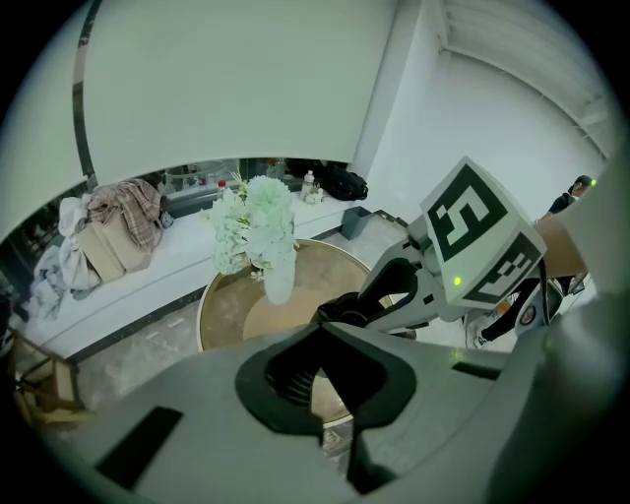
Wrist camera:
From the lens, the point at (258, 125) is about 0.59 meters away.
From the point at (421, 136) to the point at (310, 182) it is 1.82 meters.
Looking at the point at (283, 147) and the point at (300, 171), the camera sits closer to the point at (283, 147).
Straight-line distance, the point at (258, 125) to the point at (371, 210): 1.70 meters.
